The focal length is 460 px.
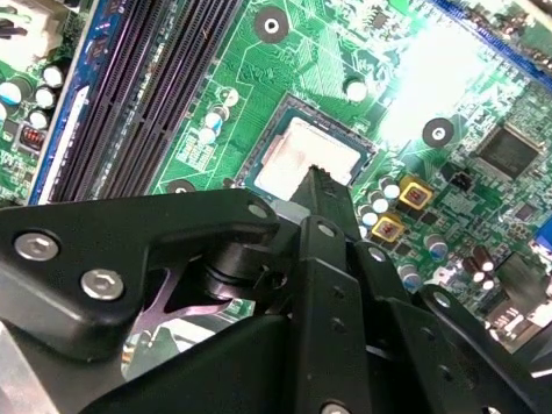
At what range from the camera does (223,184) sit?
0.191 metres

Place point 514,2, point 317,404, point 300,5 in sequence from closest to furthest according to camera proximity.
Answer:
point 317,404 < point 514,2 < point 300,5

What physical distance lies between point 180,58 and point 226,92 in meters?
0.020

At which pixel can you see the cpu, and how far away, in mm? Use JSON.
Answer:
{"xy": [292, 159], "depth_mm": 181}

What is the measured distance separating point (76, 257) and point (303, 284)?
42 millimetres

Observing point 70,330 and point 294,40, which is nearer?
point 70,330

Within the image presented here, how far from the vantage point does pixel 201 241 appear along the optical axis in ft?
0.331

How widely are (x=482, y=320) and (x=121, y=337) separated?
0.658 ft

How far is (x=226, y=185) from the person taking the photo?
0.628 ft

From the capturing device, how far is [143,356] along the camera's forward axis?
0.197 metres

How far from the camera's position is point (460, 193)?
191 mm

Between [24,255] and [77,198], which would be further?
[77,198]

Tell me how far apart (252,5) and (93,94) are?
64 millimetres

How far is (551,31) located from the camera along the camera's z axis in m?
0.094

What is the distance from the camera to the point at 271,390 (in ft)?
0.238

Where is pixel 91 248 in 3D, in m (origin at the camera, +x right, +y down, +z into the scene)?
(-0.031, 0.007, 0.079)

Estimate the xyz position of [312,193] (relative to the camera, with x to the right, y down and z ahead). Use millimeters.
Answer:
(12, -4, 153)

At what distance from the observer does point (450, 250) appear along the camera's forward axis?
20.5 centimetres
